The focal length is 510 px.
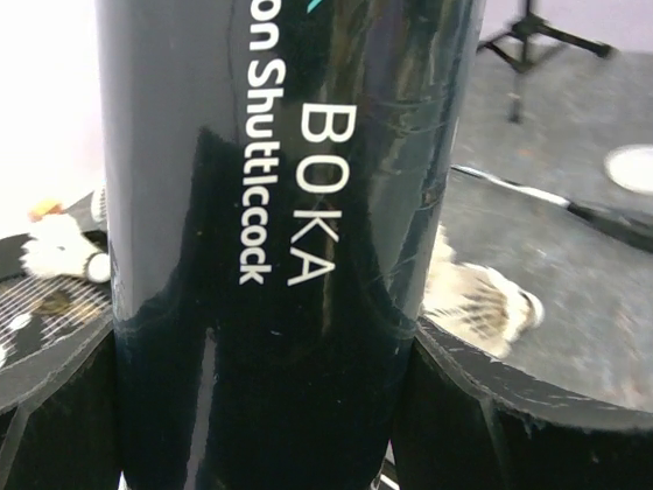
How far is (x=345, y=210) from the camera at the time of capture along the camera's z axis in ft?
0.253

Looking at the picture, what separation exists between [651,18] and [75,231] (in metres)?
0.724

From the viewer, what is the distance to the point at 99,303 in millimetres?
449

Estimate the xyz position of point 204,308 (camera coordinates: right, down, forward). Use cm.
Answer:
(-2.0, 1.0, 8.1)

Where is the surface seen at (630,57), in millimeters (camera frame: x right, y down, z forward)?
(369, -230, 660)

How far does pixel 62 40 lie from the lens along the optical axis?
576mm

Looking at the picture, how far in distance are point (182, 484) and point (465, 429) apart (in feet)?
0.181

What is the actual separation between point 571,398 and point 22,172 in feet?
2.173

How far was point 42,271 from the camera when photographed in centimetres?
45.3

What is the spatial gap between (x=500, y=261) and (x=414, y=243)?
371mm

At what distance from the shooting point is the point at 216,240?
7.6cm

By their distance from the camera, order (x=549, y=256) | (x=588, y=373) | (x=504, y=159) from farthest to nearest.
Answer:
(x=504, y=159) > (x=549, y=256) > (x=588, y=373)

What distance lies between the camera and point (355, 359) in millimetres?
89

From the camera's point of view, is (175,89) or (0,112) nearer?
(175,89)

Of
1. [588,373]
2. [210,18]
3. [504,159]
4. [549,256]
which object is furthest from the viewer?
[504,159]

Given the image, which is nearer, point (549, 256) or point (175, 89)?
point (175, 89)

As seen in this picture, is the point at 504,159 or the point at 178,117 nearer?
the point at 178,117

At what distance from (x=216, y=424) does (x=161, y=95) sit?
0.057 meters

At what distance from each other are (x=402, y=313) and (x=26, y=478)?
0.222ft

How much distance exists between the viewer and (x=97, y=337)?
0.105 meters

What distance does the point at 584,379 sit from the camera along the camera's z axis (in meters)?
0.347

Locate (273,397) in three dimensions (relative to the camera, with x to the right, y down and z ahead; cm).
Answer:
(-0.9, 2.6, 8.7)

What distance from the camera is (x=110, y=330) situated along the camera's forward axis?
4.37 inches
